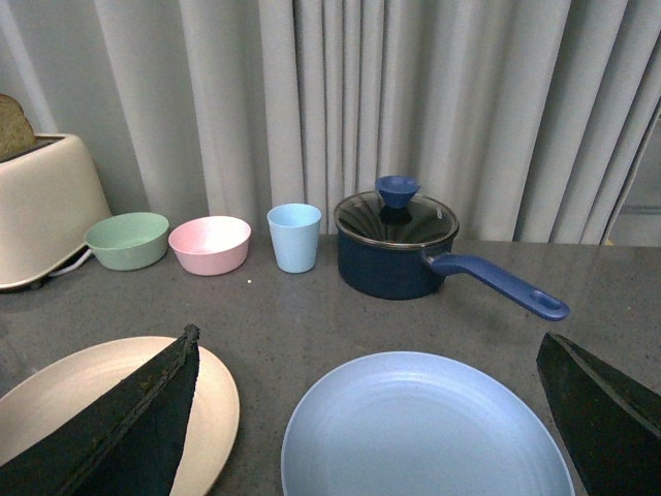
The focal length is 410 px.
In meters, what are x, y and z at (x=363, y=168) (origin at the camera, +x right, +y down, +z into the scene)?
(0.052, -0.137, 0.672)

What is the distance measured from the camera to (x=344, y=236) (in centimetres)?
55.9

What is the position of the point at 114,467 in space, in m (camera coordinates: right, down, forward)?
(-0.036, 0.036, 0.067)

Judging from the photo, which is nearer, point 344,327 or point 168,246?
point 344,327

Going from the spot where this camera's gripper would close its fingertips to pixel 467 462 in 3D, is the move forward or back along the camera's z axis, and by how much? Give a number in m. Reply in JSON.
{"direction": "forward", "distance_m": 0.244}

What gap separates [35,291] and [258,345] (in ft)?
1.16

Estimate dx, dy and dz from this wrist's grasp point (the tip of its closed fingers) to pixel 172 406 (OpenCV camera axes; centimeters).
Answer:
(-4.1, 0.9, -1.5)

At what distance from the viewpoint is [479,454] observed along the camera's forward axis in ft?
1.15

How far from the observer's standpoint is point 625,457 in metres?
0.07

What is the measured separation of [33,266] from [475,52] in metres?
0.68

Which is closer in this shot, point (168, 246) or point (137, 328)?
point (137, 328)

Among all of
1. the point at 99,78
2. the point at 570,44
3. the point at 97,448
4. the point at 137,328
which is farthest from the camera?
the point at 99,78

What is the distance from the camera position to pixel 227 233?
68.8 centimetres

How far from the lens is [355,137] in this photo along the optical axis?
643 mm

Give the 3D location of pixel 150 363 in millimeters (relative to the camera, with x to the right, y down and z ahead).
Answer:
(-38, 23, 85)

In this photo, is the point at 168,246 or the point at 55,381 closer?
the point at 55,381

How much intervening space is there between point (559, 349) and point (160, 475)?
0.293 feet

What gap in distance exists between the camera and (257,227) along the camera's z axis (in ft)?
2.47

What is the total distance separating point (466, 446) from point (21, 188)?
611mm

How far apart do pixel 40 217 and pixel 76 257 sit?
10.0 centimetres

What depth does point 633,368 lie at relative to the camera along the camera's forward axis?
45.0 cm

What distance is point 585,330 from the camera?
20.00 inches

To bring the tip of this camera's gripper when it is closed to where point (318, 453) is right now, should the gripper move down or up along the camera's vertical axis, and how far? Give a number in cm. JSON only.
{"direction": "down", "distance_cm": 14.8}

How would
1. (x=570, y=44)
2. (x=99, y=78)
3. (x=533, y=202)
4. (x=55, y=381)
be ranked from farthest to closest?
(x=533, y=202)
(x=99, y=78)
(x=570, y=44)
(x=55, y=381)

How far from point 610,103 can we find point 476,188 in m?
0.22

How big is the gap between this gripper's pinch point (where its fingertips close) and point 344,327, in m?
0.42

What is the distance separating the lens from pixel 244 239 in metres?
0.63
